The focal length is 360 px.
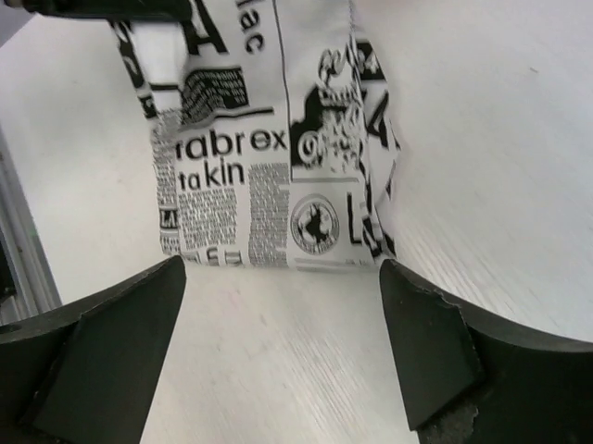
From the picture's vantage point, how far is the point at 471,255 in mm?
293

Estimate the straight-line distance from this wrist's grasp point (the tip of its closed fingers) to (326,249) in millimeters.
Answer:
159

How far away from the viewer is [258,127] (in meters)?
0.313

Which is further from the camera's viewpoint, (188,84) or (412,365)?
(188,84)

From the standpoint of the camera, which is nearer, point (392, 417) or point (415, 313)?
point (415, 313)

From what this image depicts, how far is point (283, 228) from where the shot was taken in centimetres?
32.2

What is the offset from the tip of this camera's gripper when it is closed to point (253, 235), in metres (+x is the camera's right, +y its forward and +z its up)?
(-0.033, 0.182, 0.009)

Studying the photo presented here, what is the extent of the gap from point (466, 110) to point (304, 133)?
0.470ft

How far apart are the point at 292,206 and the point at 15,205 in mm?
401

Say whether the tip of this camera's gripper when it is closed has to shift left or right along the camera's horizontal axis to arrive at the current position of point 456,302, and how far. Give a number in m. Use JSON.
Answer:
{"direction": "right", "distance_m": 0.050}

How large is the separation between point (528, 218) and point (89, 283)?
44.5 centimetres

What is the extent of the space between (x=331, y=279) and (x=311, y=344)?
60 mm

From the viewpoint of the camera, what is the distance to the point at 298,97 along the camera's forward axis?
29.6 cm

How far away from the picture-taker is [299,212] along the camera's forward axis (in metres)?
0.315

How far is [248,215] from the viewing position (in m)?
0.331

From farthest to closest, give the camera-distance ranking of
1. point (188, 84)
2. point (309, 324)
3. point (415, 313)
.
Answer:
1. point (309, 324)
2. point (188, 84)
3. point (415, 313)

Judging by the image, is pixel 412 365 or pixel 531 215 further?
pixel 531 215

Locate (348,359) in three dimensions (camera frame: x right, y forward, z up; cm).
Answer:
(4.4, 30.9, -11.3)

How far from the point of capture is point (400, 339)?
0.401 ft

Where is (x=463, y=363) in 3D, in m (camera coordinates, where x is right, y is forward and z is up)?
(0.036, 0.077, -0.029)

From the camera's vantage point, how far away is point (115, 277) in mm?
401

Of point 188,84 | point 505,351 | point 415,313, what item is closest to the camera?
point 505,351

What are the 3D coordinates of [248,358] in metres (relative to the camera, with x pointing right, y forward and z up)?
(-0.045, 0.337, -0.122)

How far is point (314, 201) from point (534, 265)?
179 millimetres

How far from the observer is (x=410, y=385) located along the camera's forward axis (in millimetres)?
113

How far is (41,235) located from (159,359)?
0.423m

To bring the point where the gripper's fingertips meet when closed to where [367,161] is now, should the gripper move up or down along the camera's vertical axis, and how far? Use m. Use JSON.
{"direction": "up", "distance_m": 0.069}
